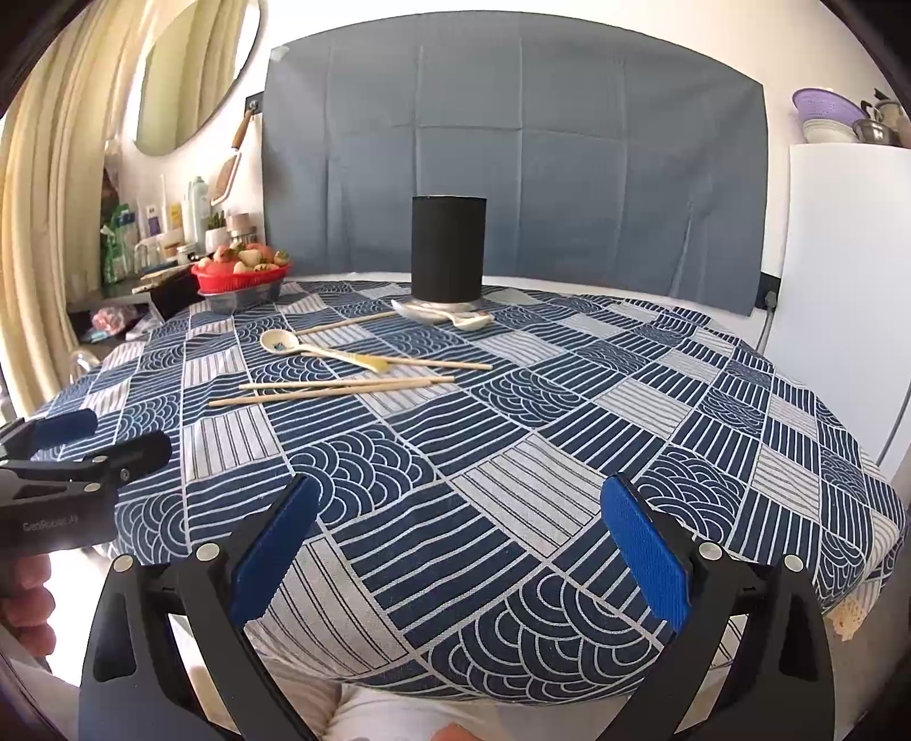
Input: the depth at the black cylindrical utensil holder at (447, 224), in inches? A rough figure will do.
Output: 17 in
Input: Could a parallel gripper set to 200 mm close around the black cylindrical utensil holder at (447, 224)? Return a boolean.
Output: true
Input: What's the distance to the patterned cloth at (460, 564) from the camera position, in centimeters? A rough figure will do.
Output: 14 cm
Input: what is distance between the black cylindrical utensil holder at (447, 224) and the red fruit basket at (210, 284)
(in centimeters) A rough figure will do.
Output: 36 cm
